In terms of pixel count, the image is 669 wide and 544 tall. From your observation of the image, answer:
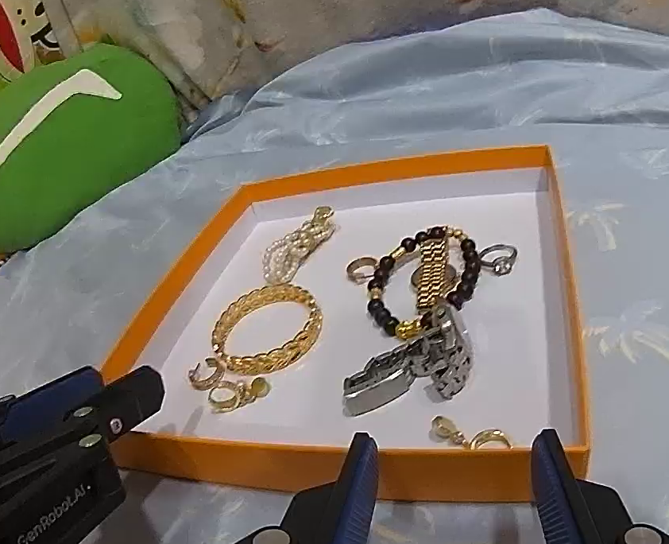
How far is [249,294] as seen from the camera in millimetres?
267

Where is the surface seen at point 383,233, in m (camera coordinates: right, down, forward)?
(0.029, -0.023, 0.291)

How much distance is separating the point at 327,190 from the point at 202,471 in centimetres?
20.7

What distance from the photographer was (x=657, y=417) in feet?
0.446

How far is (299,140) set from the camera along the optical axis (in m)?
0.480

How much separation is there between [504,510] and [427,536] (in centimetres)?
2.5

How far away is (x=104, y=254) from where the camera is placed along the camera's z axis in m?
0.422

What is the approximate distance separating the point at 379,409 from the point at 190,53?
59.0cm

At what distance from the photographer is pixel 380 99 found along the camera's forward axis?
459 mm

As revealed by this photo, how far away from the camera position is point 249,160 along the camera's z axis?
473 millimetres

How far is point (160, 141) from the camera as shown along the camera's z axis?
604 millimetres

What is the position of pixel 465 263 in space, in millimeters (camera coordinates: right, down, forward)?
(63, -4, 232)

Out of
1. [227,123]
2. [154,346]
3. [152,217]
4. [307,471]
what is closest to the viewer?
[307,471]

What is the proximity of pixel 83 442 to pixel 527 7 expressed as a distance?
52.3 centimetres

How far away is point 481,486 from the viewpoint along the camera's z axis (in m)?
0.130

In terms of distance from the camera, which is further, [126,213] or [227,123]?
[227,123]

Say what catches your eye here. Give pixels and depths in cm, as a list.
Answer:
- small gold earring (474, 434): 15.9 cm

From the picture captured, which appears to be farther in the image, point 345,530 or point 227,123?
point 227,123
